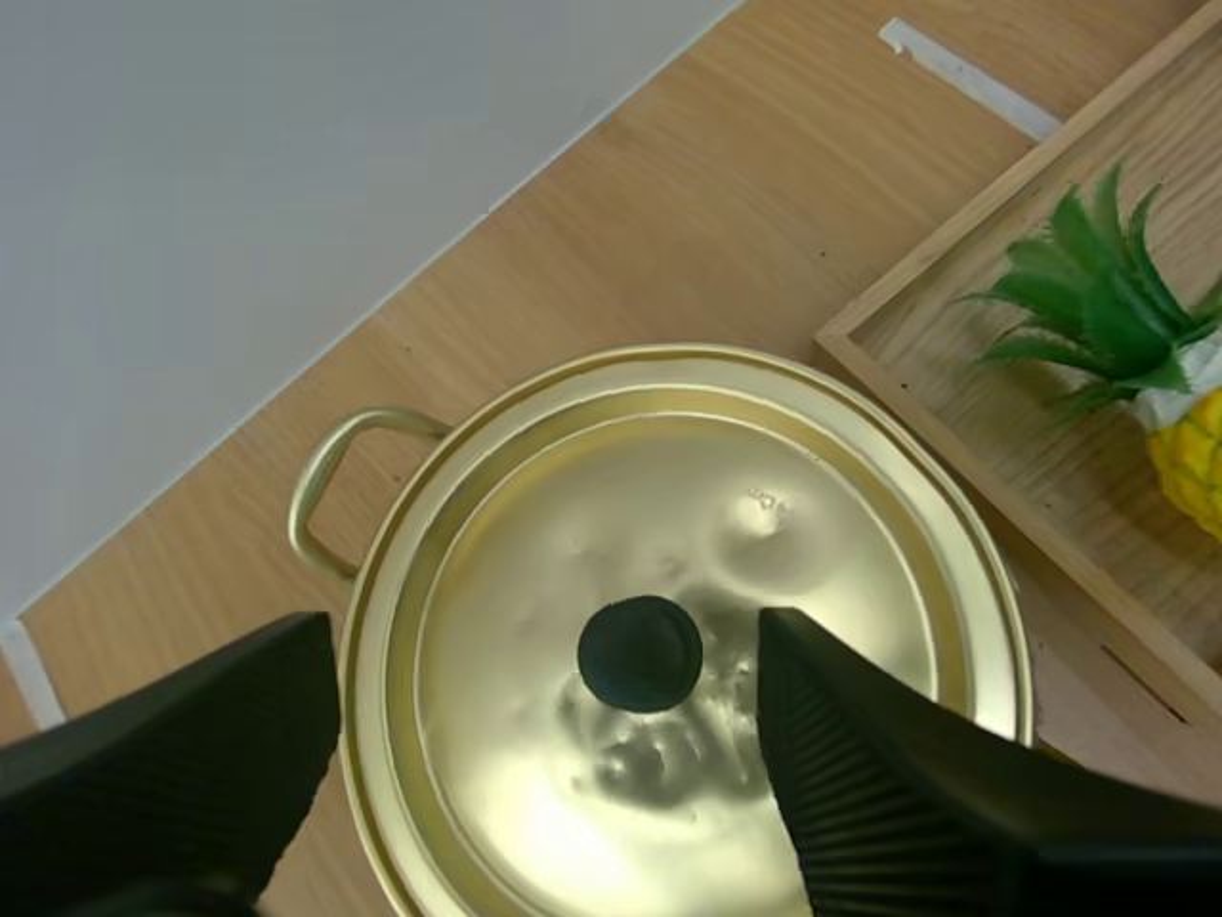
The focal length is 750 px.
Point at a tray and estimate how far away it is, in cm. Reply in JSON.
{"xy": [1072, 497], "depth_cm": 23.3}
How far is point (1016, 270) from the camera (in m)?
0.202
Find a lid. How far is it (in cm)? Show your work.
Position in the image: (718, 482)
Edge pixels: (350, 631), (1020, 631)
Size in the image = 1020 - 350 = 670 px
Physical size ≈ 16.7 cm
Depth = focal length × physical size / size in the image = 750 × 16.7 / 670 = 18.7 cm
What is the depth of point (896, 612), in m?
0.177
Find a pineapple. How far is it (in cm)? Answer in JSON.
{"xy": [1104, 319], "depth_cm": 19.5}
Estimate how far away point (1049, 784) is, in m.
0.060
